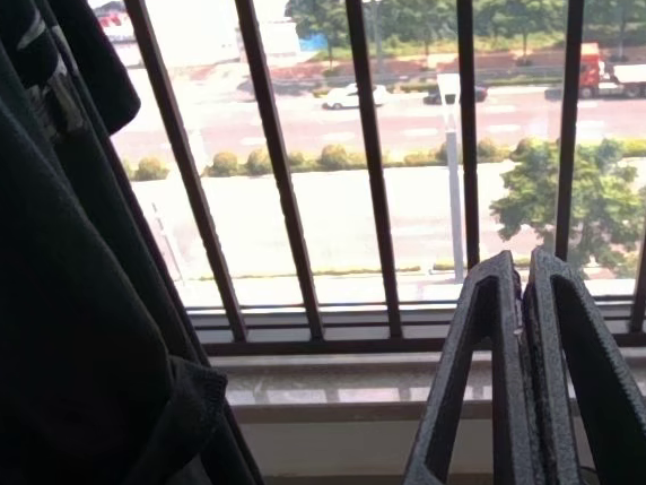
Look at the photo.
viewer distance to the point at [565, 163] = 100.2 cm.
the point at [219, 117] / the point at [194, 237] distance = 22.0 cm.
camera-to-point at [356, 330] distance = 124.6 cm.
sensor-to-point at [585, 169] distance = 103.2 cm.
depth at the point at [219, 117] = 108.5 cm.
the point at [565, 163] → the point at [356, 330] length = 45.3 cm.
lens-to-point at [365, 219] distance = 115.1 cm.
